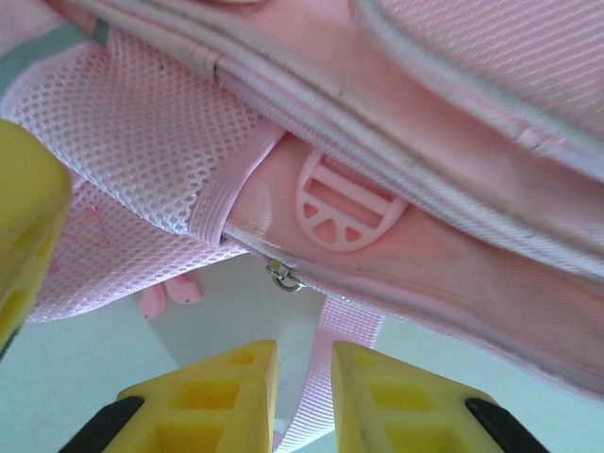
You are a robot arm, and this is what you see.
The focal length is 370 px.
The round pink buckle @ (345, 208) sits 4.3 cm from the gripper's fingertips.
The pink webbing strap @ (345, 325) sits 5.2 cm from the gripper's fingertips.
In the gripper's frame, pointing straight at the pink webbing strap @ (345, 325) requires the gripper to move down.
